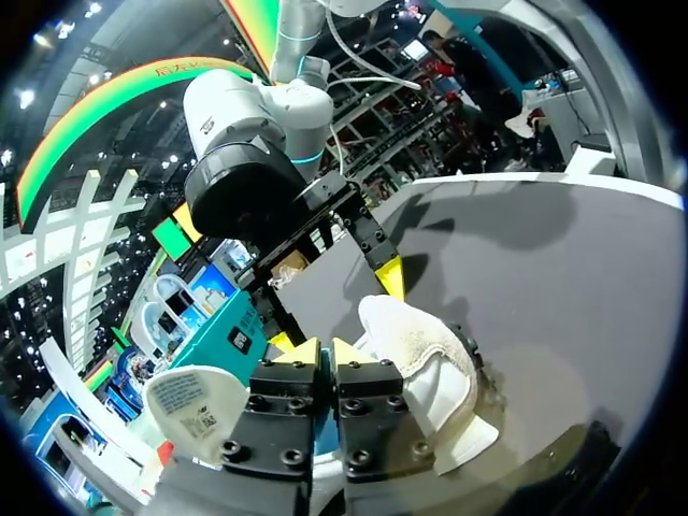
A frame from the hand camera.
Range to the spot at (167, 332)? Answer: about 4.132 meters
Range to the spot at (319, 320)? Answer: about 0.431 meters
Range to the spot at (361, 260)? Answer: about 0.534 meters
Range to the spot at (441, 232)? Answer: about 0.359 meters
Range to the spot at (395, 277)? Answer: about 0.146 meters
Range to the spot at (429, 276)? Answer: about 0.291 meters
